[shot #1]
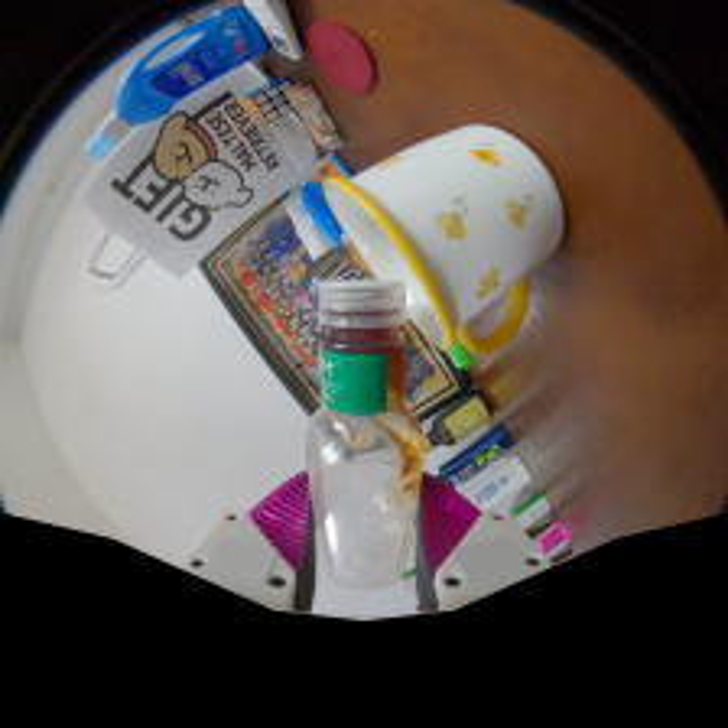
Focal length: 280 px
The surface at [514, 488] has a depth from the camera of 20.8 in.
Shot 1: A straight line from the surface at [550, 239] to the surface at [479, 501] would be 23.6 in long.
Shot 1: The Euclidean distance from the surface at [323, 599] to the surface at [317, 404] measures 35.7 in.
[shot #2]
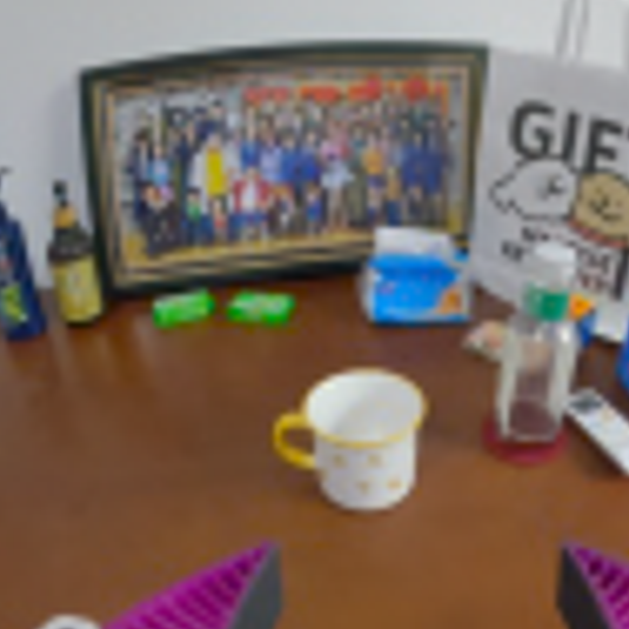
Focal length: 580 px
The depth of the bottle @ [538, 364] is 18.9 in.
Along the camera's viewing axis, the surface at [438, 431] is 22.8 in out.
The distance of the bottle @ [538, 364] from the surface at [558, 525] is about 5.7 in.
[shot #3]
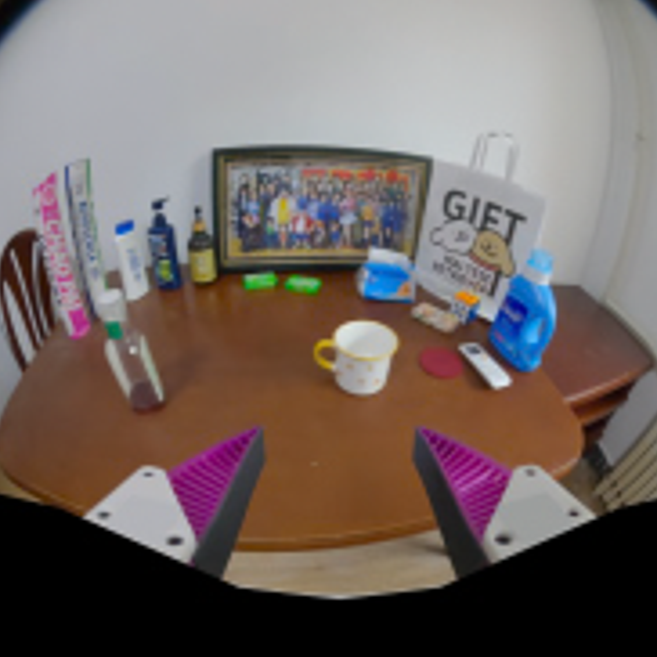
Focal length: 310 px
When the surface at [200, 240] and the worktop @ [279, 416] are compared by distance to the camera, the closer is the worktop @ [279, 416].
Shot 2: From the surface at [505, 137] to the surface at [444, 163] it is 6.0 in.
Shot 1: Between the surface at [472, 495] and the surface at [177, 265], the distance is 30.5 in.
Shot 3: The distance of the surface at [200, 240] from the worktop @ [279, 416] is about 19.1 in.
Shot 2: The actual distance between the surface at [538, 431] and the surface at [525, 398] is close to 1.6 in.
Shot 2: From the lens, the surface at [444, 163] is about 33.4 in away.
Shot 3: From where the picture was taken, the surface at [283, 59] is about 23.4 in away.
